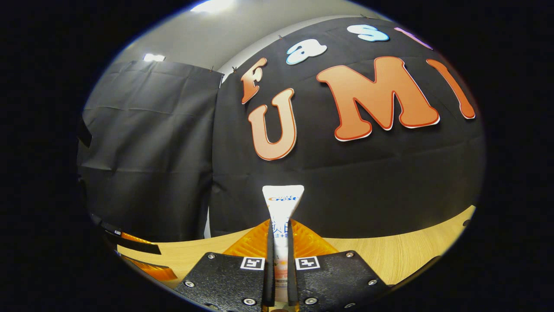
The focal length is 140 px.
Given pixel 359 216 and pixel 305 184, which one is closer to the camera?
pixel 359 216

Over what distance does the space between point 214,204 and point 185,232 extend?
0.31 m

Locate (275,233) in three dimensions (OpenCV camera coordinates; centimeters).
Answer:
(-0.3, 7.5, 10.8)

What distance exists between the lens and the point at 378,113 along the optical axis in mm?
294

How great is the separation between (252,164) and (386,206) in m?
0.62

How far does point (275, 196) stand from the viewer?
0.16 meters

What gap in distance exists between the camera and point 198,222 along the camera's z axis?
705 millimetres

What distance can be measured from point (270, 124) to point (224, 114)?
0.48 metres

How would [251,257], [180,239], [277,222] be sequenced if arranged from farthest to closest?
[180,239] > [277,222] > [251,257]

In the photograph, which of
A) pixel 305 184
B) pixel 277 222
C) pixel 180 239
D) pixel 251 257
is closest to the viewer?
pixel 251 257

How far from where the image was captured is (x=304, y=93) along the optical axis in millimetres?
473

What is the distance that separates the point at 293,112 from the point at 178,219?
0.92 m

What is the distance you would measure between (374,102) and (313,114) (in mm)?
219

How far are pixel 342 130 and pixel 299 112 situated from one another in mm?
191

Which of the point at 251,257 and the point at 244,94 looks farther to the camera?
the point at 244,94

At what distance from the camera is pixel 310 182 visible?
0.47m

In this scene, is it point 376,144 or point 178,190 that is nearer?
point 376,144

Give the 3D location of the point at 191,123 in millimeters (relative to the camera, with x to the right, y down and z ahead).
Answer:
(-597, -283, 783)

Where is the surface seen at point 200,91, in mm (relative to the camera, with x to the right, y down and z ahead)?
(-635, -631, 851)

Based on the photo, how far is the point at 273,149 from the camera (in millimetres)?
587

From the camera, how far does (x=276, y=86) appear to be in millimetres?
587

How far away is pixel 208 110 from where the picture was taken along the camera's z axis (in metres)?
0.89

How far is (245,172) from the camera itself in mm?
725
